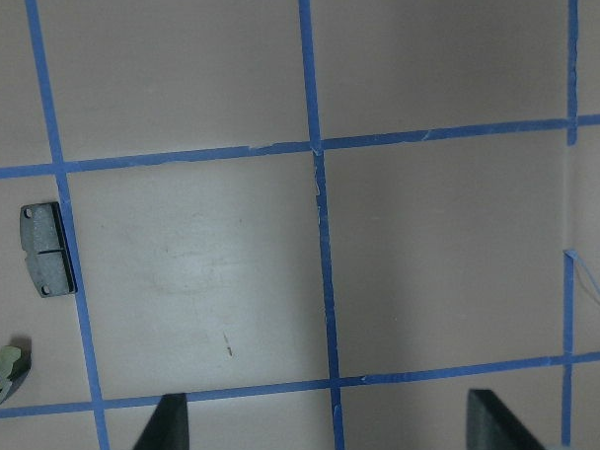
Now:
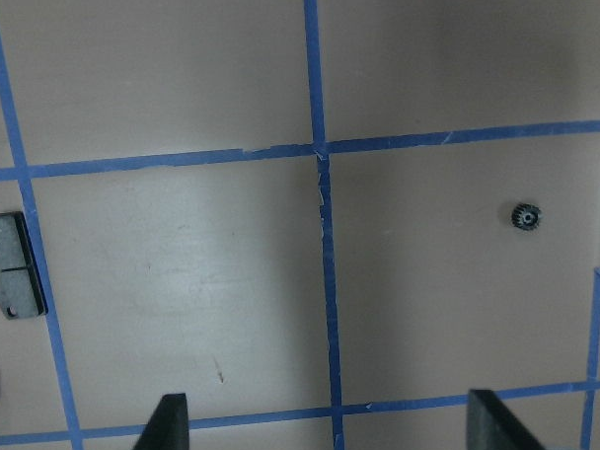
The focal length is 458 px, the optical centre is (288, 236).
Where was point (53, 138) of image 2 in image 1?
[87, 138]
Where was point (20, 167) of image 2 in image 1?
[57, 163]
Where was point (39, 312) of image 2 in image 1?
[70, 290]
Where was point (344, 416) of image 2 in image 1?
[342, 388]
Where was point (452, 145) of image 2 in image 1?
[431, 142]
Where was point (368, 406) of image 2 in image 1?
[363, 378]
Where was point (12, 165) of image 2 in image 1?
[50, 161]
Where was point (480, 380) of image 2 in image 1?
[466, 354]
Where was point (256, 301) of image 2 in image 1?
[260, 281]
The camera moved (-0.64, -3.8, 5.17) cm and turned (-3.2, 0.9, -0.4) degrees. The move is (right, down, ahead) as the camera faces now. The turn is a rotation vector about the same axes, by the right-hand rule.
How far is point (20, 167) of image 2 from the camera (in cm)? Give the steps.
Same point in image 1: (57, 163)
Lens distortion: small
Without the rotation = (57, 163) rotated by (3.2, -0.9, 0.4) degrees = (46, 134)
Disparity in y = 134 - 167 = -33 px
Pixels from centre = 134 - 236 = -102 px
Depth = (focal length * move down - pixels from centre * move ahead) / disparity = (458 * (-3.8) - (-102) * 5.17) / (-33) = (-1740.4 - (-527.34)) / (-33) = -1213.06 / (-33) = 36.8 cm
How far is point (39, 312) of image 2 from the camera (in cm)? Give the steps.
Same point in image 1: (70, 290)
Lens distortion: small
Without the rotation = (70, 290) rotated by (3.2, -0.9, 0.4) degrees = (62, 263)
Disparity in y = 263 - 312 = -49 px
Pixels from centre = 263 - 236 = 27 px
Depth = (focal length * move down - pixels from centre * move ahead) / disparity = (458 * (-3.8) - 27 * 5.17) / (-49) = (-1740.4 - 139.59) / (-49) = -1879.99 / (-49) = 38.4 cm
